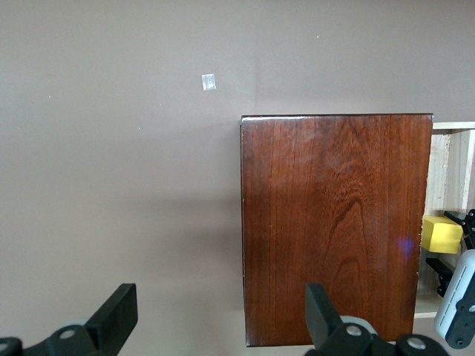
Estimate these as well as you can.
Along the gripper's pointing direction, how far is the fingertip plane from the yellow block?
286 mm
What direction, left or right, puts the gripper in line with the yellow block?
right
